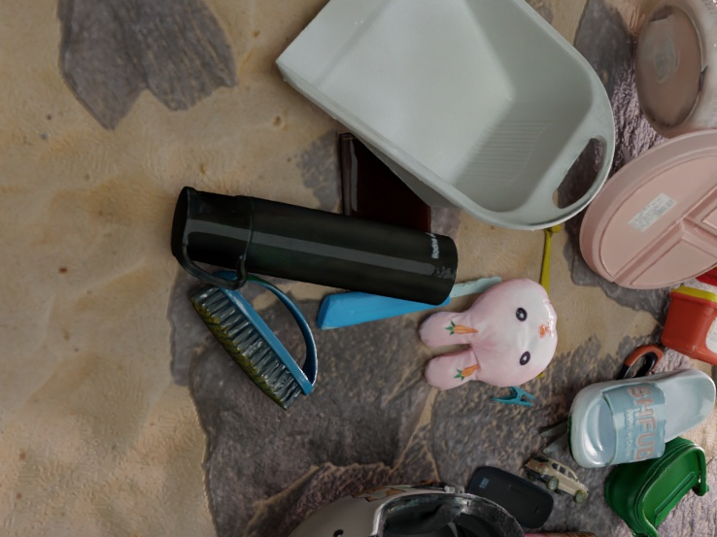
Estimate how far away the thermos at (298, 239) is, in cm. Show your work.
Opposite edges: (171, 232), (457, 275)
Actual size across the line of sight: about 25.4 cm
Size in pixels = sqrt((457 - 171)^2 + (275 - 232)^2) = 289 px
Focal length: about 890 px
Distance from the camera = focal length * actual size / size in pixels = 890 * 25.4 / 289 = 78.2 cm
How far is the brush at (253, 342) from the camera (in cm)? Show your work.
Opposite edges: (214, 285), (307, 395)
Actual size across the line of sight: about 12.8 cm
Size in pixels = sqrt((307 - 214)^2 + (395 - 285)^2) = 144 px
Distance from the camera = focal length * actual size / size in pixels = 890 * 12.8 / 144 = 79.1 cm
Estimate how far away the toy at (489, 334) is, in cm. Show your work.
Opposite edges: (418, 334), (557, 334)
Actual size across the line of sight: about 14.7 cm
Size in pixels = 557 - 418 = 139 px
Distance from the camera = focal length * actual size / size in pixels = 890 * 14.7 / 139 = 94.1 cm
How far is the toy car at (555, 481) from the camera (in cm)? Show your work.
Opposite edges: (528, 457), (587, 497)
Actual size across the line of sight: about 8.4 cm
Size in pixels = sqrt((587 - 528)^2 + (497 - 457)^2) = 71 px
Distance from the camera = focal length * actual size / size in pixels = 890 * 8.4 / 71 = 105.3 cm
